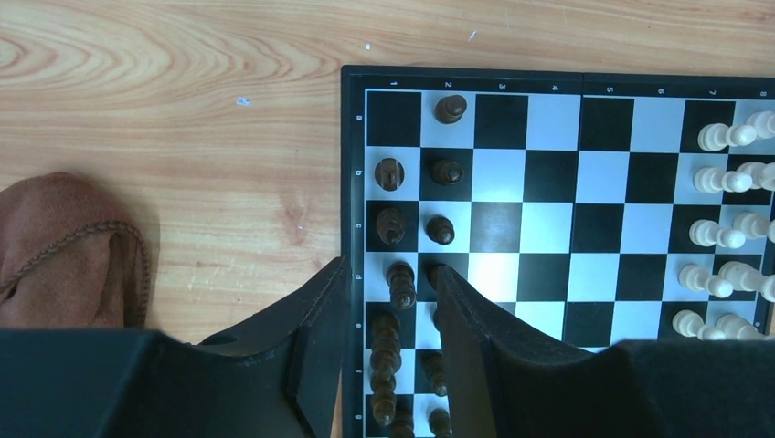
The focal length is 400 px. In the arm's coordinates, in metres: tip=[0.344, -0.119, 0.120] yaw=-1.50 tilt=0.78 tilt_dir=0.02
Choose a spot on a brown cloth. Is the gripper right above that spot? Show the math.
Brown cloth: at (73, 253)
Where the gripper would land: (388, 244)
Offset right in the image ≈ -0.172 m
Offset up in the image ≈ -0.006 m
Image right, in the arm's axes = (cos(yaw), sin(yaw)) = (cos(-1.50), sin(-1.50)) = (0.071, -0.997)
Image up, in the arm's axes = (-sin(yaw), cos(yaw)) = (0.997, 0.071)
Move = offset right × image right + offset up × image up = -0.172 × (0.071, -0.997) + (-0.006) × (0.997, 0.071) = (-0.018, 0.171) m
Goal = tip + move = (0.344, -0.119) + (-0.018, 0.171) = (0.326, 0.052) m
Length of the move = √((-0.018)² + 0.171²) = 0.172 m
Lined up (within 0.02 m)? 0.172 ≥ 0.02, so no
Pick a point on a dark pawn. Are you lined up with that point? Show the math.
Dark pawn: at (399, 273)
Where the gripper would land: (388, 244)
Offset right in the image ≈ 0.007 m
Offset up in the image ≈ -0.019 m
Image right, in the arm's axes = (cos(yaw), sin(yaw)) = (cos(-1.50), sin(-1.50)) = (0.071, -0.997)
Image up, in the arm's axes = (-sin(yaw), cos(yaw)) = (0.997, 0.071)
Move = offset right × image right + offset up × image up = 0.007 × (0.071, -0.997) + (-0.019) × (0.997, 0.071) = (-0.018, -0.008) m
Goal = tip + move = (0.344, -0.119) + (-0.018, -0.008) = (0.326, -0.127) m
Length of the move = √((-0.018)² + (-0.008)²) = 0.01970 m
Lined up (within 0.02 m)? 0.01970 < 0.02, so yes
